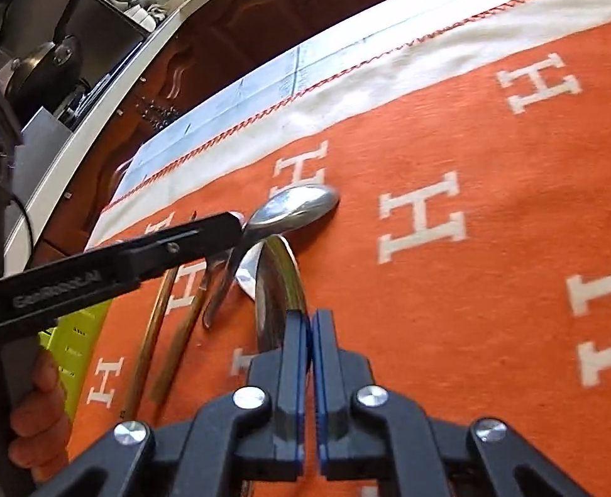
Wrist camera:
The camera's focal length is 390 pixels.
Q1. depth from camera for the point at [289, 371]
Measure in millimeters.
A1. About 91 millimeters.

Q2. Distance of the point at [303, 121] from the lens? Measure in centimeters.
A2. About 30.4 centimeters.

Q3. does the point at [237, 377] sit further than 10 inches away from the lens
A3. No.

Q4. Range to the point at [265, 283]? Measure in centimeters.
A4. About 14.7 centimeters.

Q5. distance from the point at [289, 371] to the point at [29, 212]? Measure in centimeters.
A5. About 57.2 centimeters.

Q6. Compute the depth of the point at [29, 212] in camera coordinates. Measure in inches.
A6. About 18.7 inches.

